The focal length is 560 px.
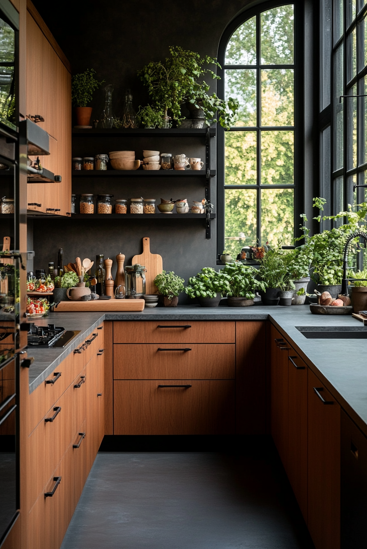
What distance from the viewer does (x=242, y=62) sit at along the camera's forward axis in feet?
14.5

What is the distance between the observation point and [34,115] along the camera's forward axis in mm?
3068

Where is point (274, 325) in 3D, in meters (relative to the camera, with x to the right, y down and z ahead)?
(0.54, 0.30, 3.30)

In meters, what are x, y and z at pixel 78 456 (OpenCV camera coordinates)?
(-0.50, 0.87, 2.70)

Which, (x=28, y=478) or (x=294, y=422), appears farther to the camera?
(x=294, y=422)

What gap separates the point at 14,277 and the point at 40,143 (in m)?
0.47

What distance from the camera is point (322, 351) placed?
2268 mm

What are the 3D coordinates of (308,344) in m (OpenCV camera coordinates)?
(0.55, 0.31, 2.47)

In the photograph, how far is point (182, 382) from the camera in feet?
11.8

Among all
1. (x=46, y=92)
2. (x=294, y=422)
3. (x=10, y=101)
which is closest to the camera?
(x=10, y=101)

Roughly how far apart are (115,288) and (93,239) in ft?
1.37

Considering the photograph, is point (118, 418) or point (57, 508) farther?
point (118, 418)

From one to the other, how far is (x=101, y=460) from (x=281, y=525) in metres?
1.31

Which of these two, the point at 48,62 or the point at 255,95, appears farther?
the point at 255,95

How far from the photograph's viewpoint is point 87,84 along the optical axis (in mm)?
4144

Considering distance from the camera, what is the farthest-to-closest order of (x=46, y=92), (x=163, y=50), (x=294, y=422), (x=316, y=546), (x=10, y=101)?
(x=163, y=50), (x=46, y=92), (x=294, y=422), (x=316, y=546), (x=10, y=101)

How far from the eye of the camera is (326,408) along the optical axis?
1.89m

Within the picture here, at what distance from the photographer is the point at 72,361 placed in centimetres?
255

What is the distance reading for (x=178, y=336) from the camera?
358 cm

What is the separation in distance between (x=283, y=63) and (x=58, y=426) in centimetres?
342

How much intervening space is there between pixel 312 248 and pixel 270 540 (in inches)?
79.0

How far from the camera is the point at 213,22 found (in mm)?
4245

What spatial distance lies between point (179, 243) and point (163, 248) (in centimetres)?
13
